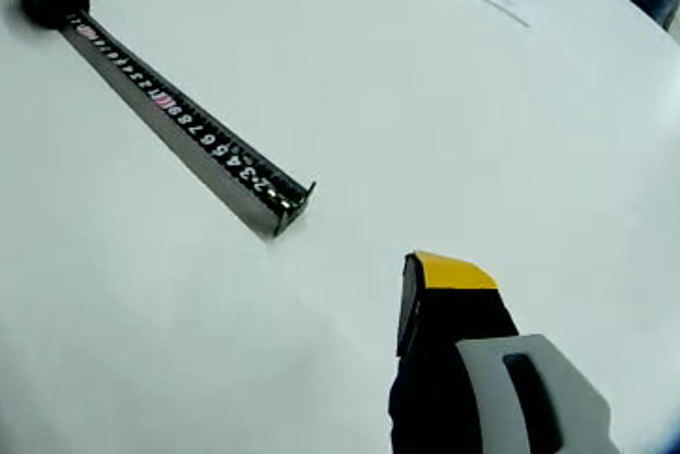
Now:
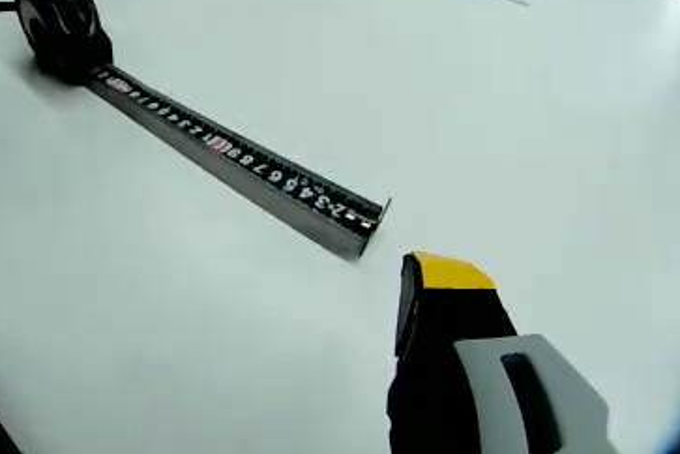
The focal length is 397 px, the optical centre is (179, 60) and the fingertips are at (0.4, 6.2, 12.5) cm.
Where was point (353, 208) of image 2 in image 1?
[277, 185]
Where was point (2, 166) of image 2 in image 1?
out of view
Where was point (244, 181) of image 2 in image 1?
[179, 140]
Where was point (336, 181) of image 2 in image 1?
[266, 156]
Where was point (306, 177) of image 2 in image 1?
[237, 145]
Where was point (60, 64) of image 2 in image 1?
[36, 6]
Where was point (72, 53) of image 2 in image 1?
out of view
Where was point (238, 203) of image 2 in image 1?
[171, 163]
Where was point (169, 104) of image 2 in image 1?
[128, 55]
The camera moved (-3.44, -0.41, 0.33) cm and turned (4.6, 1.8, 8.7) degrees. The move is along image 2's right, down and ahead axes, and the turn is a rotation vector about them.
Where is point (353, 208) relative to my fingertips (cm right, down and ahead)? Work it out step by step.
In image 1: (277, 185)
Lens distortion: too large to triangulate
Estimated depth ≈ 17.5 cm
Right of the camera ≈ 8.7 cm
Down from the camera ≈ 7.4 cm
From the fingertips = (right, down, depth) − fingertips = (8.7, 7.4, 17.5) − (0.4, 6.2, 12.5) = (8.3, 1.2, 5.0) cm
Would closing now pinch that exact spot? no
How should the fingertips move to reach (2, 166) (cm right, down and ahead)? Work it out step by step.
In image 1: out of view, so can't triangulate
Estimated depth ≈ 24.2 cm
Right of the camera ≈ -11.9 cm
Down from the camera ≈ 7.1 cm
From the fingertips = (right, down, depth) − fingertips = (-11.9, 7.1, 24.2) − (0.4, 6.2, 12.5) = (-12.3, 0.9, 11.7) cm
Would closing now pinch that exact spot? no
